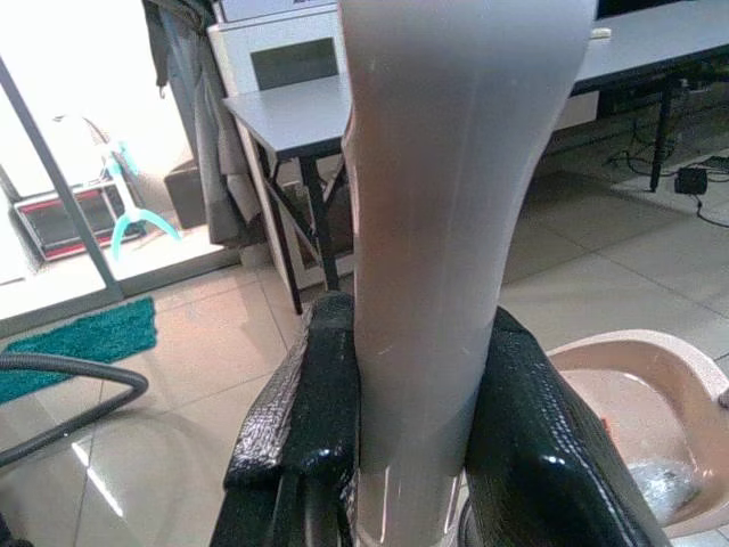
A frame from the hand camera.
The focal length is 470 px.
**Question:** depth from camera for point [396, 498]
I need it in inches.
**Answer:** Roughly 3.3 inches.

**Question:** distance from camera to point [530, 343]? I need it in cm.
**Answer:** It's 7.6 centimeters away.

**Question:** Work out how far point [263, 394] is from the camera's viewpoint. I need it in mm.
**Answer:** About 65 millimeters.

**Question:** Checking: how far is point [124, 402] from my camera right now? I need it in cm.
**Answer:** Looks like 106.2 centimeters.

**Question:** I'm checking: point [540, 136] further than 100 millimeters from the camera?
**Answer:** no

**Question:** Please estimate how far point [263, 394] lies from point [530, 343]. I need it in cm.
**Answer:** Roughly 4.3 centimeters.

